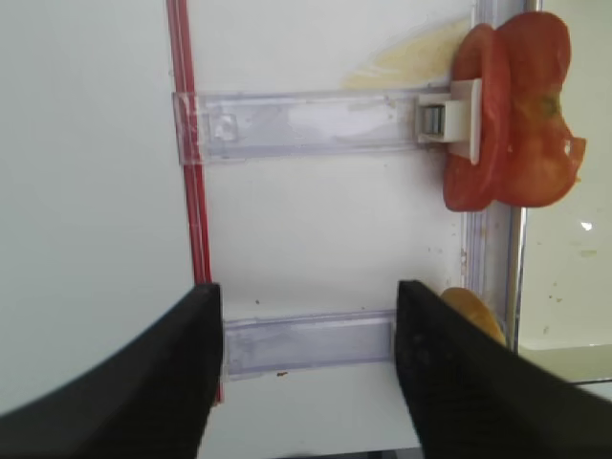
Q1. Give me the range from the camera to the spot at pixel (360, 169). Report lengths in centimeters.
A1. 27.4 centimeters, roughly.

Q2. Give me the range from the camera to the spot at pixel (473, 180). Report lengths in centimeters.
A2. 23.1 centimeters, roughly.

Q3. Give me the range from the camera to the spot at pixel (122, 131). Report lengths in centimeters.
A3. 26.0 centimeters, roughly.

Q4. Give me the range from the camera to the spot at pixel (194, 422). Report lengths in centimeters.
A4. 9.6 centimeters, roughly.

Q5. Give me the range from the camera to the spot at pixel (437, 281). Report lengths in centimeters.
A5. 29.5 centimeters, roughly.

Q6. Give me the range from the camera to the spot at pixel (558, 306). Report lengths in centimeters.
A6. 30.4 centimeters, roughly.

